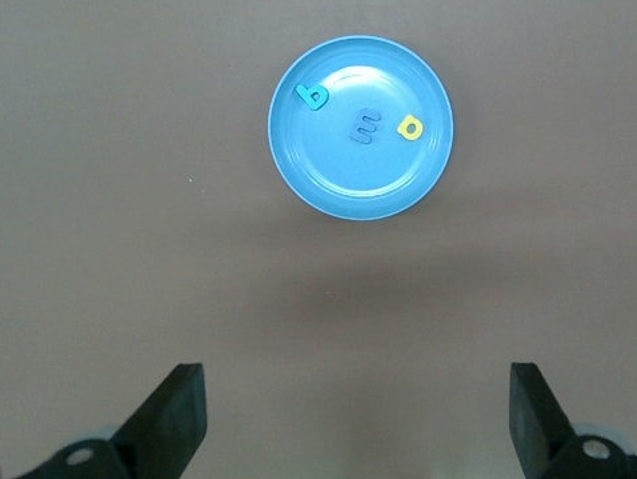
gripper pushed 1000 mm where it points... still short of the blue plate @ (359, 110)? Return a boolean.
=> False
vertical offset, wrist-cam image, gripper line to the blue plate @ (359, 110)
Measure in mm.
=> 102 mm up.
Checking alignment with the blue plate @ (359, 110): does the arm go left or right?
=> Left.
